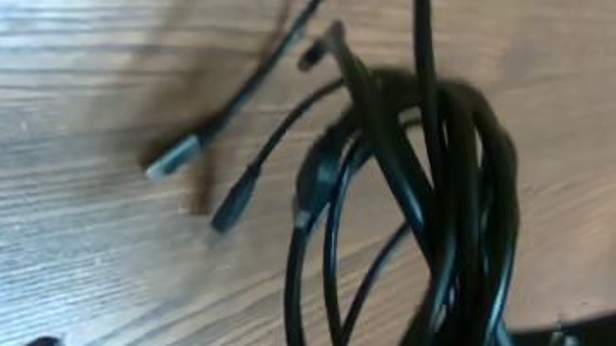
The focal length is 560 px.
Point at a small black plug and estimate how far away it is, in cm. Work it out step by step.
Pixel: (231, 209)
Edges: (217, 231), (258, 166)
Size in pixels = √((258 - 217)² + (231 - 166)²) = 77 px
Physical size ≈ 3.9 cm
Depth = focal length · physical size / size in pixels = 560 · 3.9 / 77 = 28.4 cm
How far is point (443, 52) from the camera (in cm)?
34.4
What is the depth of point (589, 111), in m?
0.467
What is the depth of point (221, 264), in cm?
29.1
